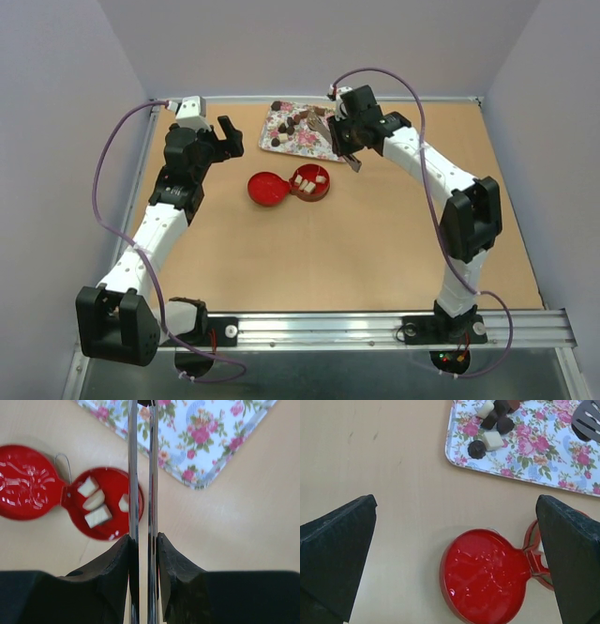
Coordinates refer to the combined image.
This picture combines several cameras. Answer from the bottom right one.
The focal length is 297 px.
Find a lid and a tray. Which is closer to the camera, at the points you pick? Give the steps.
Lid: at (484, 576), depth ≈ 35.2 cm
Tray: at (556, 460), depth ≈ 48.7 cm
Comparison: 35.2 < 48.7
Answer: lid
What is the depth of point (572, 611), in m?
0.105
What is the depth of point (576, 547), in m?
0.101
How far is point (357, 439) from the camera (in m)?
0.411
